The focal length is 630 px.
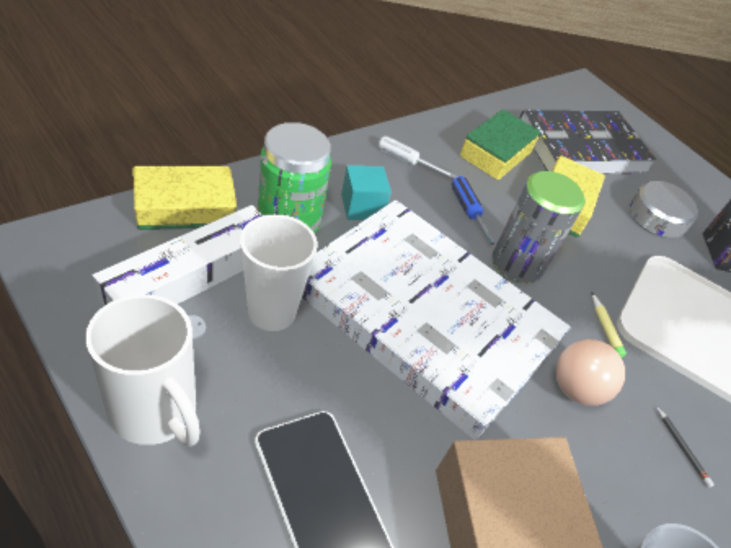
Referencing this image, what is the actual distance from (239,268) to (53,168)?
141.6cm

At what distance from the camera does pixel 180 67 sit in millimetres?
2267

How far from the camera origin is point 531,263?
2.313 ft

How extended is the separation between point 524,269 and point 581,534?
31.7cm

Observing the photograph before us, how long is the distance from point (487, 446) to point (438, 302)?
18.1cm

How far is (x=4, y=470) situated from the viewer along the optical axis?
1.250 meters

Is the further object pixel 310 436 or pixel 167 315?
pixel 310 436

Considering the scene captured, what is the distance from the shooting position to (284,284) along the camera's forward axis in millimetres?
565

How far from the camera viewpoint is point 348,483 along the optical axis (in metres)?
0.526

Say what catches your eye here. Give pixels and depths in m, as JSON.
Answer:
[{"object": "book", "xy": [589, 141], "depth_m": 0.924}, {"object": "screwdriver", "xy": [470, 203], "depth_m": 0.787}, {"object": "sponge", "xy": [500, 144], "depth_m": 0.855}]

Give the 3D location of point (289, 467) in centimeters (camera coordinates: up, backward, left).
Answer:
(-16.5, -52.7, 6.5)

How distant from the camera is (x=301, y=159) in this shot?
637mm

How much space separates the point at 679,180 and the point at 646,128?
12.9 cm

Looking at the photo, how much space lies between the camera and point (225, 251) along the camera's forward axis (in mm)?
634

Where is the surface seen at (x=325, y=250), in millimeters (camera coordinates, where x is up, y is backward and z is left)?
(24, -673, 43)

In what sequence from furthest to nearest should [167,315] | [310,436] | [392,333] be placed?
[392,333] → [310,436] → [167,315]

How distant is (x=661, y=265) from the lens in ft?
2.631

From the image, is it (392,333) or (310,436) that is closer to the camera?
(310,436)
